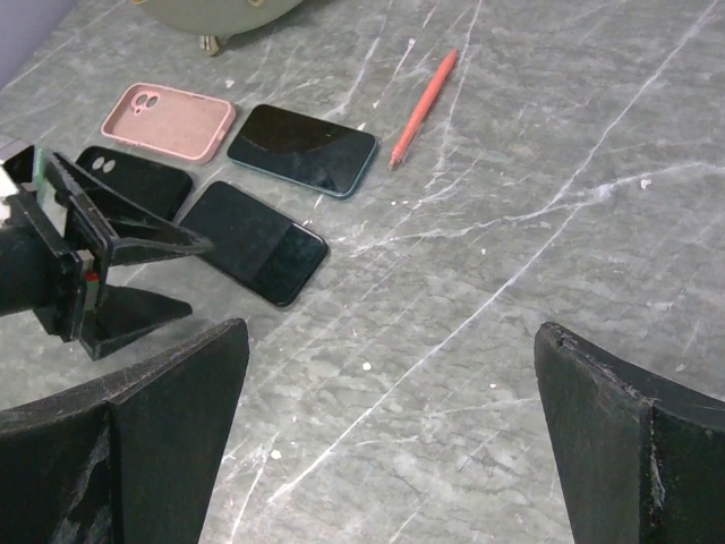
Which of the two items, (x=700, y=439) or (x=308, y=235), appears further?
(x=308, y=235)

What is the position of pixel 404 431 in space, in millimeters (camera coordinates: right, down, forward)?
(32, 117, 360)

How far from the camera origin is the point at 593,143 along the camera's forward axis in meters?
0.403

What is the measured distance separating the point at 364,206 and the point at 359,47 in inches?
7.79

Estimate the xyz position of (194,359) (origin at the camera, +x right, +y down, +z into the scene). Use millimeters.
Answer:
(-39, 20, 118)

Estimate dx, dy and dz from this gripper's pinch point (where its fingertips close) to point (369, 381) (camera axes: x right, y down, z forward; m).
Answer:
(-0.002, 0.066, 0.233)

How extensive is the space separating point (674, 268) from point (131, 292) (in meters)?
0.428

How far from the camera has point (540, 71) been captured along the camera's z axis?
1.464ft

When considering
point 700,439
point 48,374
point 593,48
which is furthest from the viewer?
point 48,374

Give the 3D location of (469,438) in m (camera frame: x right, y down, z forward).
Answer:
(0.077, 0.118, 0.344)

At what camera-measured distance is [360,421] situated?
1.221 ft

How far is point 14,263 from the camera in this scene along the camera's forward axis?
32.6cm

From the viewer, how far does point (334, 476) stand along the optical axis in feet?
1.189

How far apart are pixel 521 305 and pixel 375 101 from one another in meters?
0.254

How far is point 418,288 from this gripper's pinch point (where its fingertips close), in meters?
0.253

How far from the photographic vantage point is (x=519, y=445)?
33.2 cm

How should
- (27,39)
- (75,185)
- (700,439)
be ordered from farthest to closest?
(27,39)
(75,185)
(700,439)

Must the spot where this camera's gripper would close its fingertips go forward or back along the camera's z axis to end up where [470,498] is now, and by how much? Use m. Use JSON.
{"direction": "forward", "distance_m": 0.180}

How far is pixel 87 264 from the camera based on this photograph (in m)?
0.329

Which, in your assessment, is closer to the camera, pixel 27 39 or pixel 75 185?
pixel 75 185

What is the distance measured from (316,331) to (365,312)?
44mm

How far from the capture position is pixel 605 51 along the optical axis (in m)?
0.434

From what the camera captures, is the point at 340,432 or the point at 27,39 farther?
the point at 27,39

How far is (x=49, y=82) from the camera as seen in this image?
653 mm

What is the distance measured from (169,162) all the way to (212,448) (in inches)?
18.51

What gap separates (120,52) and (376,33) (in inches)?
13.19

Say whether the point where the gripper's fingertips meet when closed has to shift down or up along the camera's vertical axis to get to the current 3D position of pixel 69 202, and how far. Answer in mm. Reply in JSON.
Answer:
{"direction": "up", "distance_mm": 63}
